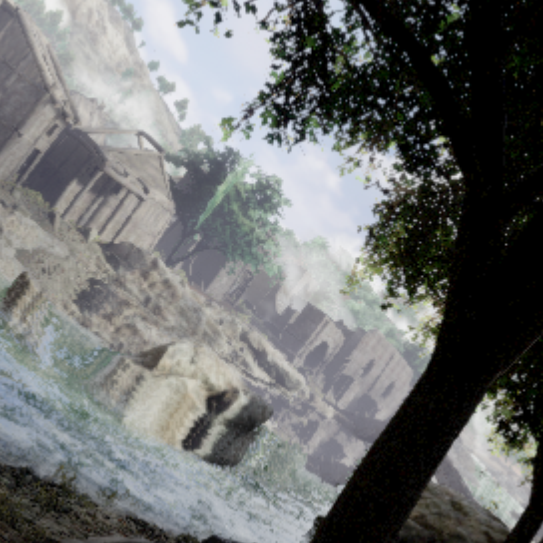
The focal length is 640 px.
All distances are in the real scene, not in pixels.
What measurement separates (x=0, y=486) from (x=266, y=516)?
12941mm

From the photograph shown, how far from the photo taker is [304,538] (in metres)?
20.6

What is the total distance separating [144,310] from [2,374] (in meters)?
23.7

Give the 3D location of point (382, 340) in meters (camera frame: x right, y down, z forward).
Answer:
(13.51, 8.18, 82.04)

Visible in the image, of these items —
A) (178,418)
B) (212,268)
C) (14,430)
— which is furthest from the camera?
(212,268)

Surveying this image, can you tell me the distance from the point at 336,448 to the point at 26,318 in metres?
38.4

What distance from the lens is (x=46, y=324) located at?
21.7 meters

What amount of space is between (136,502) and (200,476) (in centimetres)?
934

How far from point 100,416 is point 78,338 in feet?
26.2

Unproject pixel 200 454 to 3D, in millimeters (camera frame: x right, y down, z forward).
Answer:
(-2812, 6939, 25388)

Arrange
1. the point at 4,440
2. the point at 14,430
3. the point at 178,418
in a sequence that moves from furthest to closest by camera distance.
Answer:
the point at 178,418 > the point at 14,430 > the point at 4,440

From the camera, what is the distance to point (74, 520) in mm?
9528

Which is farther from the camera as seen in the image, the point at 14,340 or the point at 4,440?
the point at 14,340

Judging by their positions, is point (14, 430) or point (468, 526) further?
point (468, 526)

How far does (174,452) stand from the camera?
2301 centimetres

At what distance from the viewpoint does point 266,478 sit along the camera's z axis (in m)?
28.7

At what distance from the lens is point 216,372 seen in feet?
81.1

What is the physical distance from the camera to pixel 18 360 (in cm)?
2000

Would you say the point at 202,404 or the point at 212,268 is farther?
the point at 212,268

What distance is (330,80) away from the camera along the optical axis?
4.83m

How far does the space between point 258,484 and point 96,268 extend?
1918 cm

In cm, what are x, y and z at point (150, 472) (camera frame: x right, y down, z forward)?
(-342, 552, 1830)

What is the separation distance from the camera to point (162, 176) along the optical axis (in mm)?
49107
